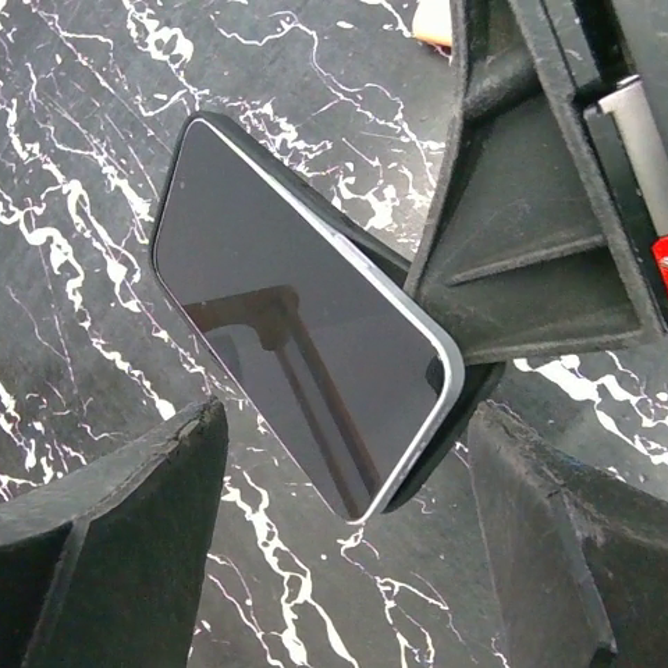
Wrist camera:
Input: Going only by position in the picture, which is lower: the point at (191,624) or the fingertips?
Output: the point at (191,624)
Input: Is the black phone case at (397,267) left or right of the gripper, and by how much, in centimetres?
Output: 1.4 centimetres to the right
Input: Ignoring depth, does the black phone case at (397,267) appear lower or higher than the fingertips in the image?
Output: higher
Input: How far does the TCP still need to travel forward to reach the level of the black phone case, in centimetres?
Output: 4.4 centimetres
